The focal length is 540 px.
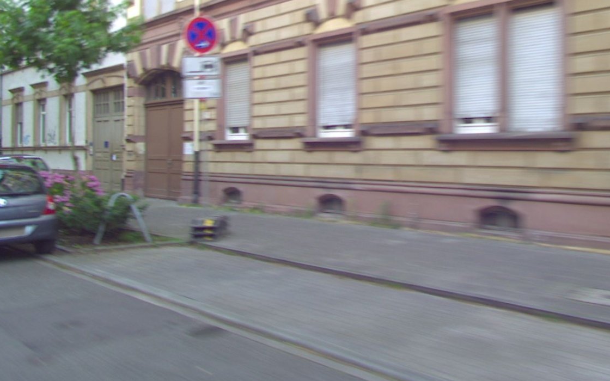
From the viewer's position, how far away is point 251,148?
12.8 meters

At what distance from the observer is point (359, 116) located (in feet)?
33.7

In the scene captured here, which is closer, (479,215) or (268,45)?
(479,215)

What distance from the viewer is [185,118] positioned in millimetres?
14590

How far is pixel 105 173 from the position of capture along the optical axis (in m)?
19.0

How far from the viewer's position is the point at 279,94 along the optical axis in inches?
471

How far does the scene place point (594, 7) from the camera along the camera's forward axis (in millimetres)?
7025

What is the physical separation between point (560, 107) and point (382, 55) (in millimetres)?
3415

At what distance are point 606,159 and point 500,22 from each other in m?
2.60

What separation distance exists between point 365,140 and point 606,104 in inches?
173

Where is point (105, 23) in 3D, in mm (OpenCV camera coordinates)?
(-3607, -2972, 10104)

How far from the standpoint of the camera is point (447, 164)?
8.91m

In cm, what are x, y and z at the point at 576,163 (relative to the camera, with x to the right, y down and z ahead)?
(383, -36, 733)

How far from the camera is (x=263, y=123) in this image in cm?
1244

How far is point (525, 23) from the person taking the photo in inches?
313

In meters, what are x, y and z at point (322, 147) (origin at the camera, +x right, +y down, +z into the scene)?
(0.37, -0.84, 11.02)

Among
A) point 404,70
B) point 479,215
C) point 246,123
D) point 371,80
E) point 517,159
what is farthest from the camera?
point 246,123

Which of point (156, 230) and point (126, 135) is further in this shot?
point (126, 135)

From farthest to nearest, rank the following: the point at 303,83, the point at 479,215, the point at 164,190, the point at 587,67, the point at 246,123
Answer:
the point at 164,190 > the point at 246,123 > the point at 303,83 > the point at 479,215 > the point at 587,67

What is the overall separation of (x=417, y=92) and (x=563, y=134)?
272 centimetres

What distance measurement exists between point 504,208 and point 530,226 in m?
0.52

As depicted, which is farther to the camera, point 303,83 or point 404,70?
point 303,83

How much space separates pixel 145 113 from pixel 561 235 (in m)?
13.0
